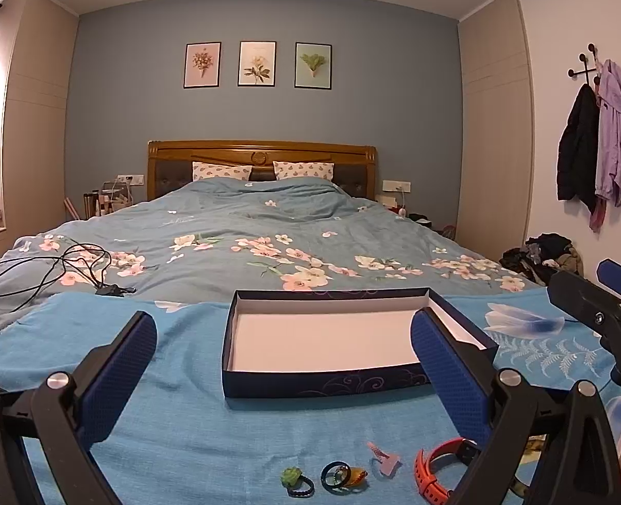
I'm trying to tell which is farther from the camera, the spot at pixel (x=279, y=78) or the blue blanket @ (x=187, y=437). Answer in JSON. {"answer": "spot at pixel (x=279, y=78)"}
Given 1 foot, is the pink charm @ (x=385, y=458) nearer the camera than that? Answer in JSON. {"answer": true}
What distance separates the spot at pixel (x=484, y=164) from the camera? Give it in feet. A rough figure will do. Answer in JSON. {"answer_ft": 7}
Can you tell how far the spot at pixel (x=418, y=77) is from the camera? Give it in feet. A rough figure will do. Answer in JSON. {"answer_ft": 8}
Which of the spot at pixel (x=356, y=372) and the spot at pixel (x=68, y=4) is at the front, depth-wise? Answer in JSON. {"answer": "spot at pixel (x=356, y=372)"}
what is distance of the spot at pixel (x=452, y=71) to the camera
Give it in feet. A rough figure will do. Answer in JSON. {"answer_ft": 8}
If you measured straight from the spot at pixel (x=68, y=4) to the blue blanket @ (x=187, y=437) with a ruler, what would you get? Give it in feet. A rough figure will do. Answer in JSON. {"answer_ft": 11}
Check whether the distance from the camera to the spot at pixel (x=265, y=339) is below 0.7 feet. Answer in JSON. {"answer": false}
